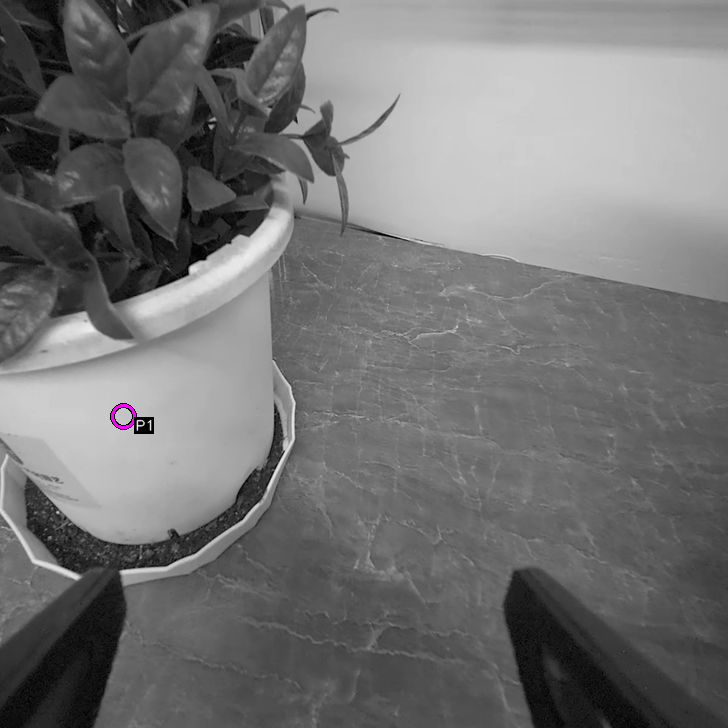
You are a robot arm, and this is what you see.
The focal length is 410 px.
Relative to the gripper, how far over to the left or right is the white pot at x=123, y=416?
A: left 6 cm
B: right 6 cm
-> A
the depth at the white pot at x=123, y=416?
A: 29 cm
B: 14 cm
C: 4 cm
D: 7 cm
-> B
